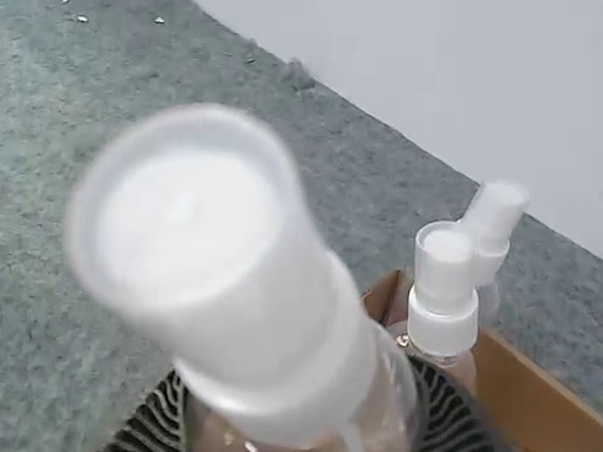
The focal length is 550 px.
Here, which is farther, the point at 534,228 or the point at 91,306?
the point at 534,228

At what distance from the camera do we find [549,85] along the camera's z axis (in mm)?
460

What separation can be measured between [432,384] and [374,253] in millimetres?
333

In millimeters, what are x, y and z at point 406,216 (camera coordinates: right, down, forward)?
(91, -9, 478)

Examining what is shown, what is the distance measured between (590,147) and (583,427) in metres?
0.274

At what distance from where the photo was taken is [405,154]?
53.8 cm

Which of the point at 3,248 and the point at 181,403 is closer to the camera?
the point at 181,403

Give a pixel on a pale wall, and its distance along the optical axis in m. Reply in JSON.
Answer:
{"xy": [514, 53], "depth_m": 0.465}

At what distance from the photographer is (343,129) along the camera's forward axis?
545 millimetres

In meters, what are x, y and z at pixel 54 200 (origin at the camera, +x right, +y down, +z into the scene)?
(-0.178, -0.018, 0.414)

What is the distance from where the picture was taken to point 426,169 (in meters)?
0.529

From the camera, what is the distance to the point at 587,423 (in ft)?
0.870

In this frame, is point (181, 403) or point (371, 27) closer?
point (181, 403)

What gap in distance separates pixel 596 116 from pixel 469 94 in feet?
0.364

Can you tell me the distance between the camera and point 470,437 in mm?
93

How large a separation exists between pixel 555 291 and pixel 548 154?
128mm

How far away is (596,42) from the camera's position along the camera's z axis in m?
0.419

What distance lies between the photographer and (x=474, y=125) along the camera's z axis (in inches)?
20.29
